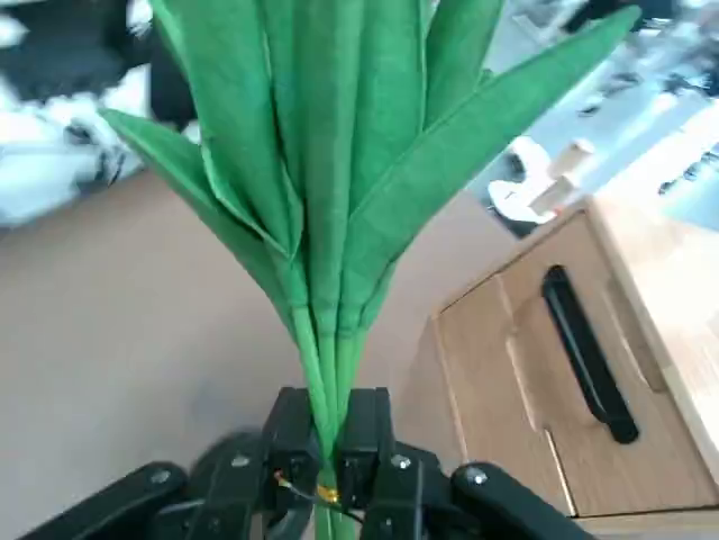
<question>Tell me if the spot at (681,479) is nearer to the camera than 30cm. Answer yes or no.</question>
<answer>no</answer>
